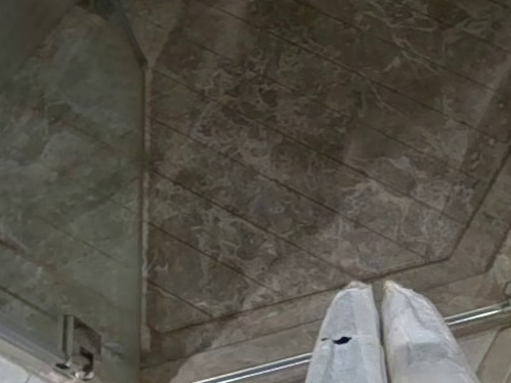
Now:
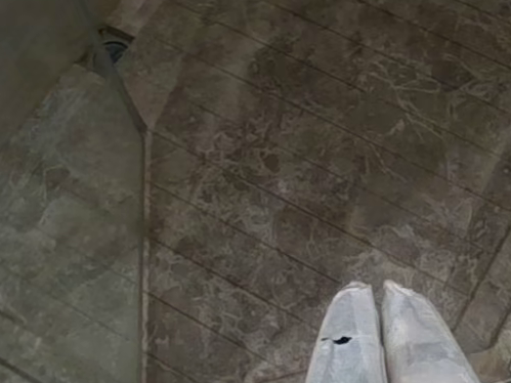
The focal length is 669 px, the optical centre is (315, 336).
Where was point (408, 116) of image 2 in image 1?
[404, 53]
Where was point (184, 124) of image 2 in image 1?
[184, 61]
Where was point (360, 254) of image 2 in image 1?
[358, 185]
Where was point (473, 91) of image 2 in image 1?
[469, 29]
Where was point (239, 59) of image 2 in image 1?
[237, 0]
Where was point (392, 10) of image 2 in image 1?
out of view
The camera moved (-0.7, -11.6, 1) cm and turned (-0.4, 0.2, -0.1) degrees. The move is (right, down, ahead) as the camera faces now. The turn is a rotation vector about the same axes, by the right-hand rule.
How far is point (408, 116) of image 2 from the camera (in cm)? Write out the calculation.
Same point in image 1: (404, 53)
Lens distortion: small
Without the rotation = (404, 53) rotated by (0.4, -0.2, 0.1) degrees = (402, 48)
Parallax in y = 48 - 116 = -68 px
Pixels from centre = 48 - 336 = -288 px
Depth = (focal length * move down - pixels from centre * move ahead) / parallax = (669 * (-11.6) - (-288) * 1) / (-68) = (-7760.4 - (-288)) / (-68) = -7472.4 / (-68) = 109.9 cm
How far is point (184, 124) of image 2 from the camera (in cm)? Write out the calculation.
Same point in image 1: (184, 61)
Lens distortion: small
Without the rotation = (184, 61) rotated by (0.4, -0.2, 0.1) degrees = (182, 55)
Parallax in y = 55 - 124 = -69 px
Pixels from centre = 55 - 336 = -281 px
Depth = (focal length * move down - pixels from centre * move ahead) / parallax = (669 * (-11.6) - (-281) * 1) / (-69) = (-7760.4 - (-281)) / (-69) = -7479.4 / (-69) = 108.4 cm
